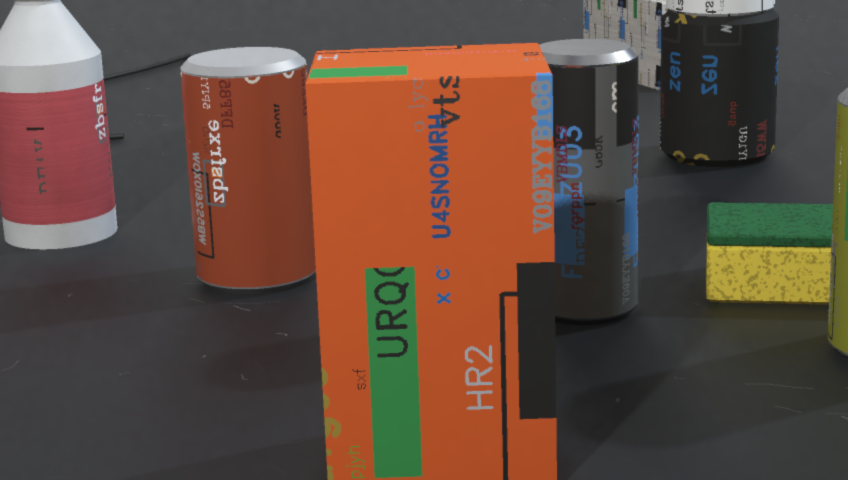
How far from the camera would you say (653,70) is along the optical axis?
52.01 inches

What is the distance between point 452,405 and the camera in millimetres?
604

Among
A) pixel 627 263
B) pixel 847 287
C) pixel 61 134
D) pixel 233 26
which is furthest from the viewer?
pixel 233 26

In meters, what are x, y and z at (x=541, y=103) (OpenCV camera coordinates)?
(0.042, -0.049, 0.571)

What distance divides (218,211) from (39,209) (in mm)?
153

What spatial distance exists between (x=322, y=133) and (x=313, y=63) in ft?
0.13

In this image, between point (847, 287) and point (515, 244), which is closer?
point (515, 244)

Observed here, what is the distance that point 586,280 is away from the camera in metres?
0.78

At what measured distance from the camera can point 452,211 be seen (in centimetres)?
58.2

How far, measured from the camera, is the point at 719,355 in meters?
0.74

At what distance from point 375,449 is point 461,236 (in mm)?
90

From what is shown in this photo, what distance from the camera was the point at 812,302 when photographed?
31.72 inches

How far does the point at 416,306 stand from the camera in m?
0.59

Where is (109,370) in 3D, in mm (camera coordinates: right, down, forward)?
(-147, 61, 753)

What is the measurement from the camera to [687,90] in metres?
1.06

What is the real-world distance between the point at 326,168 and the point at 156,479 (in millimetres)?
152

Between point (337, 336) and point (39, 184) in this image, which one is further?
point (39, 184)
